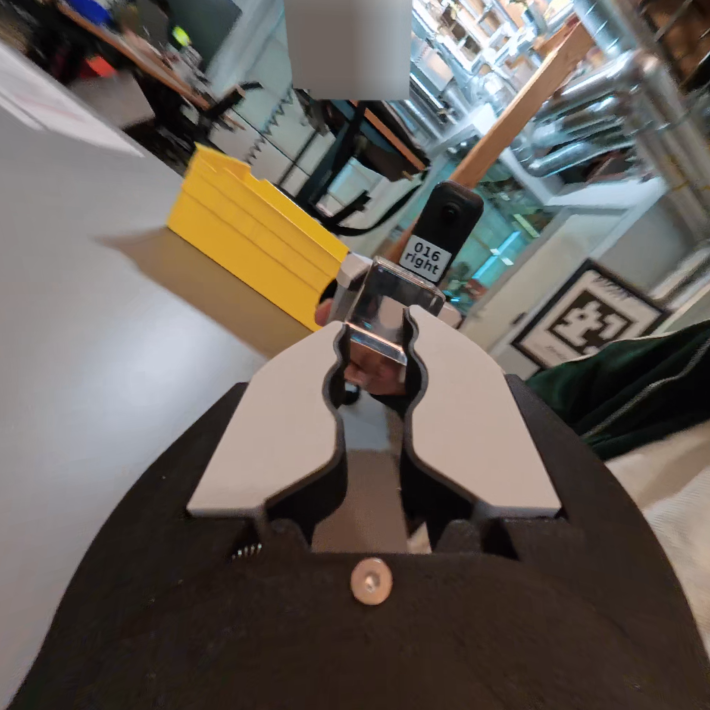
Please report the distance between the lens and the point at 595,62. Measure in cm.
Answer:
253cm.
Determine the distance from the point at 104,3 to the point at 595,62. Measure in cm.
Answer:
632cm.
Does the point at 347,231 lie farther from the camera than the point at 158,462?
Answer:
Yes.
Looking at this photo, what's the depth of the point at 104,3 (cm)?
Answer:
486cm.
Would you say the point at 147,113 or the point at 452,438 is farther from the camera?
Answer:
The point at 147,113.
